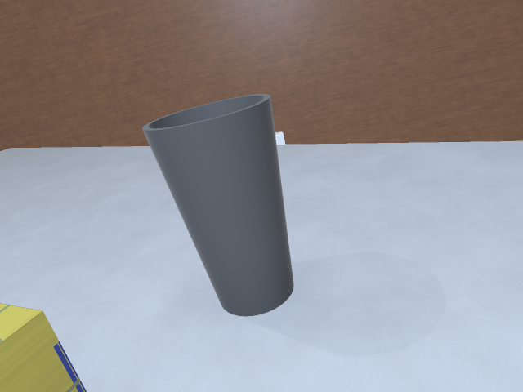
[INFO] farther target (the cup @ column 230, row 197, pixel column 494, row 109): pixel column 494, row 109
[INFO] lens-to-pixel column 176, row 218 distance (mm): 370
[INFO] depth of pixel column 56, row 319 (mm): 250
